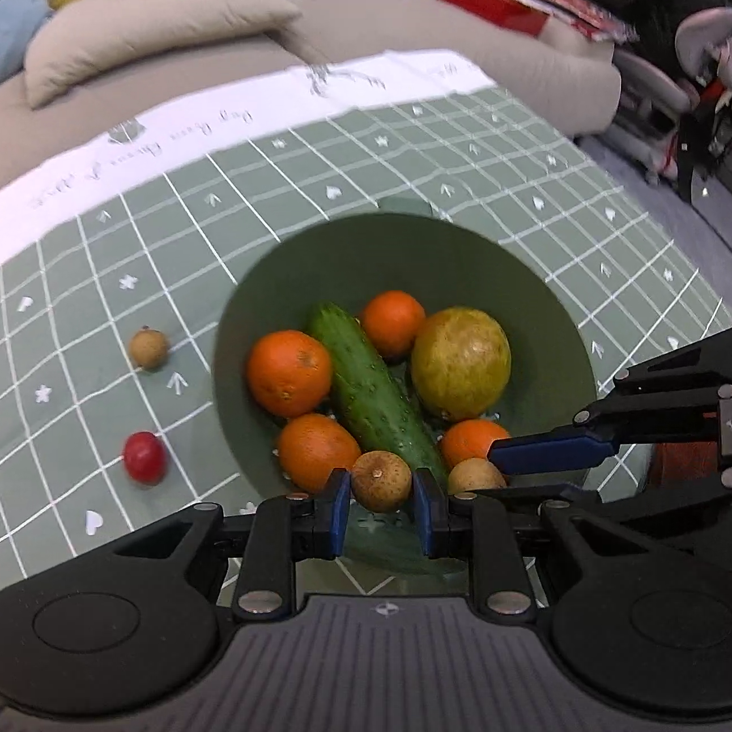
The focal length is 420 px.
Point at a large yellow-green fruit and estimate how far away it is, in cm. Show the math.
Pixel: (460, 362)
Endpoints: (448, 308), (472, 418)
Size in pixels = √((472 − 448)² + (418 − 308)²) = 113 px
Actual size ≈ 6.4 cm
Distance = focal length × actual size / size in pixels = 420 × 6.4 / 113 = 23.8 cm
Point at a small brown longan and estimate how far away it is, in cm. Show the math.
Pixel: (381, 481)
Endpoints: (381, 450), (381, 513)
Size in pixels = 513 − 450 = 63 px
Actual size ≈ 2.4 cm
Distance = focal length × actual size / size in pixels = 420 × 2.4 / 63 = 16.0 cm
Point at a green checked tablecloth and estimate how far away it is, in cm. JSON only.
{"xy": [72, 339], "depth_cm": 24.2}
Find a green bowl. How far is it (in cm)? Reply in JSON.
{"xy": [361, 255], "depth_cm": 24.4}
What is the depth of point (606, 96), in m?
0.91
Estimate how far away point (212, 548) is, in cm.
8.6
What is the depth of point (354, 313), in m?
0.27
